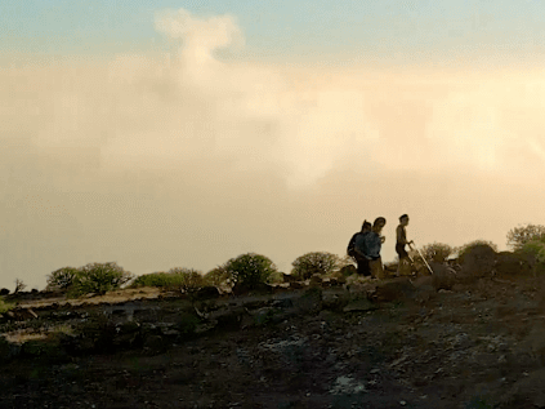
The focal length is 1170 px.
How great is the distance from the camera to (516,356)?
647 inches

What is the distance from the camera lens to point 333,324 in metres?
19.8

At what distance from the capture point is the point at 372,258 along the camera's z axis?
25.8 m

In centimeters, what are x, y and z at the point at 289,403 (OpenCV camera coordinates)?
(23, 286, 1694)

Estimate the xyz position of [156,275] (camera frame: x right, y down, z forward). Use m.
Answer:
(-2.91, 1.84, 31.05)

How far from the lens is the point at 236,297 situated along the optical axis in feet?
83.4

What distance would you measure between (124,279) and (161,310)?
7628 millimetres

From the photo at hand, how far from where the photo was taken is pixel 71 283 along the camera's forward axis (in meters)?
31.3

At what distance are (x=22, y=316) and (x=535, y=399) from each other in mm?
13350

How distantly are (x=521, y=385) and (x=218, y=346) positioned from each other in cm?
630

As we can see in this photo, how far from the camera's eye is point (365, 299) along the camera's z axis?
20707 mm

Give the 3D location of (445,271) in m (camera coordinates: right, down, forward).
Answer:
(3.15, 1.22, 21.36)

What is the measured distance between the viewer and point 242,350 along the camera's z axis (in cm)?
1940

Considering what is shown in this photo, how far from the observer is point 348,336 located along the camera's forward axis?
19073 mm

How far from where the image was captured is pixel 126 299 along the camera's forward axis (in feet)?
89.5
